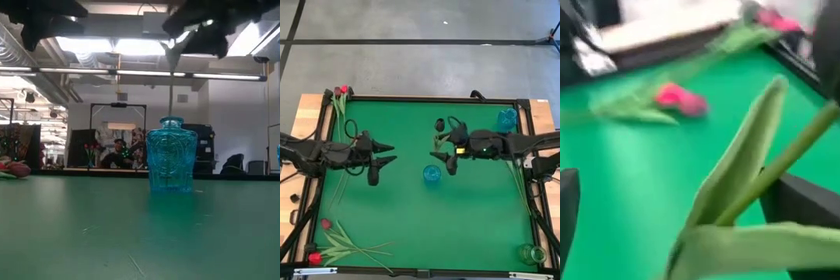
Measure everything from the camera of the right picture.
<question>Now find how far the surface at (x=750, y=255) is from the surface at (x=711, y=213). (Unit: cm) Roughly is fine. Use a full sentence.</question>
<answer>In the real scene, the surface at (x=711, y=213) and the surface at (x=750, y=255) are separated by 2 cm, point to point.</answer>
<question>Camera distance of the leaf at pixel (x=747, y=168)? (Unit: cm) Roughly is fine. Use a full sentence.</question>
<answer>The distance from the camera to the leaf at pixel (x=747, y=168) is 10 cm.</answer>
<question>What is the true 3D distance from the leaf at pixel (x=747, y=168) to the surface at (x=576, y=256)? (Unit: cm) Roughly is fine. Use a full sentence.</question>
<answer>The actual distance between the leaf at pixel (x=747, y=168) and the surface at (x=576, y=256) is close to 30 cm.</answer>
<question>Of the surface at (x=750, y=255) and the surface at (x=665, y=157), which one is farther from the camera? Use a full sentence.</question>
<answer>When the surface at (x=665, y=157) and the surface at (x=750, y=255) are compared by camera distance, the farther is the surface at (x=665, y=157).</answer>
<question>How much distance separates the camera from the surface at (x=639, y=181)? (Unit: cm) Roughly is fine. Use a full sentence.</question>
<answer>The estimated depth of the surface at (x=639, y=181) from the camera is 41 cm.</answer>
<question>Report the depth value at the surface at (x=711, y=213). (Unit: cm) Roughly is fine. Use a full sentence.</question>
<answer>Seen from the camera, the surface at (x=711, y=213) lies at a depth of 10 cm.</answer>
